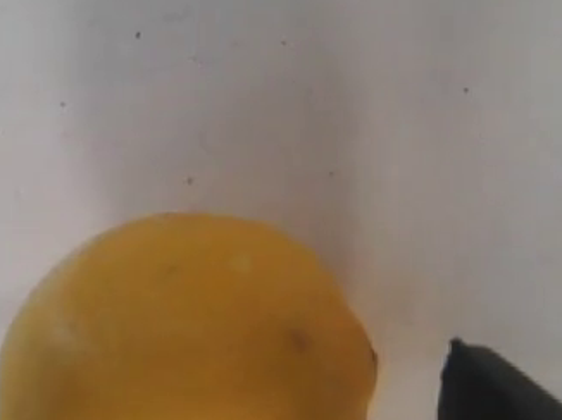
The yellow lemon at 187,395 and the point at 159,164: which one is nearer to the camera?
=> The yellow lemon at 187,395.
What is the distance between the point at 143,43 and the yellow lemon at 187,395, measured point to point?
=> About 8.9 cm.
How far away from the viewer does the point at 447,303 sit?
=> About 15.9 cm.
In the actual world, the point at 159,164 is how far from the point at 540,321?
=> About 7.9 cm.
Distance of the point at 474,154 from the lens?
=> About 15.8 cm.
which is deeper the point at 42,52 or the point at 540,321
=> The point at 42,52.
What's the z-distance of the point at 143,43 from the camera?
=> About 17.8 cm.
